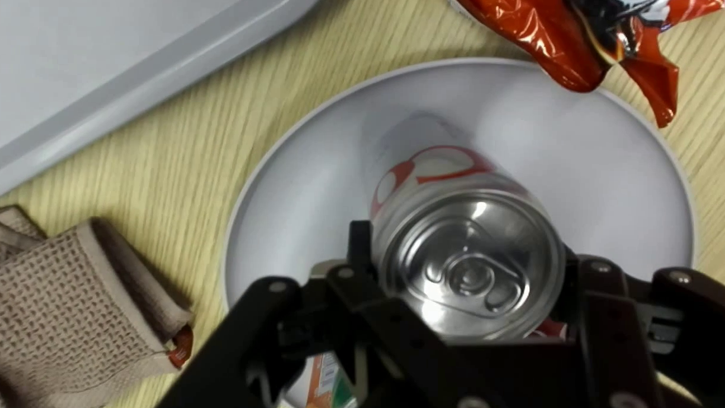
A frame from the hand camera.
Check whether the distance from the camera to the surface at <337, 206> is below 4 inches. True or false?
False.

What is the depth value of the surface at <44, 172>? A rough figure will do.
9 inches.

What's the z-distance of the surface at <30, 64> from the camera? A rough figure will do.
8 inches.

